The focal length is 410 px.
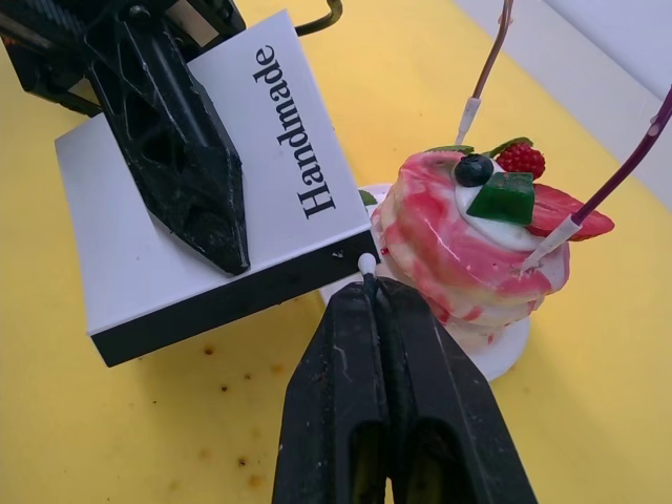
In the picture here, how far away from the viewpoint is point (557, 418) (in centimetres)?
20.5

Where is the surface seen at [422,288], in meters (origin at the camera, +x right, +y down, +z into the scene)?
(0.035, 0.016, 0.169)

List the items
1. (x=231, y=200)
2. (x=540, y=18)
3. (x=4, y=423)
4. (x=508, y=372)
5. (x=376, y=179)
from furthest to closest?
(x=540, y=18), (x=376, y=179), (x=508, y=372), (x=4, y=423), (x=231, y=200)

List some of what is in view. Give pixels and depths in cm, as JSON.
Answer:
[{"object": "match", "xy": [365, 263], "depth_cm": 11.0}, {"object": "matchbox", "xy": [278, 200], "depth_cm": 11.1}]

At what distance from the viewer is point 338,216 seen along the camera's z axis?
0.360 feet

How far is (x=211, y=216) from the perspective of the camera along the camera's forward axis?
108 millimetres

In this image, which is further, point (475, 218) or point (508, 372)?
point (508, 372)

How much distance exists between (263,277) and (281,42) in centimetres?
6.6

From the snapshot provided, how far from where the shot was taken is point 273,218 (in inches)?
4.35

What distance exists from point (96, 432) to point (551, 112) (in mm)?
435

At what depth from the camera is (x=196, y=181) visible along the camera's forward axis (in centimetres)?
10.5

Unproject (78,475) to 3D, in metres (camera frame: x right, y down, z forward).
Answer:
(-0.087, 0.076, 0.136)

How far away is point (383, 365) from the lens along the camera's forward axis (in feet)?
0.229

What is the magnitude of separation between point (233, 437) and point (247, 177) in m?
0.103

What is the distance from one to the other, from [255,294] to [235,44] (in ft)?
0.235

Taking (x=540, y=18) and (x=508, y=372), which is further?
(x=540, y=18)

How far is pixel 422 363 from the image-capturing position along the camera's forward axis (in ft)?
0.215

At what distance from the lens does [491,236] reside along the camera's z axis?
0.514 feet
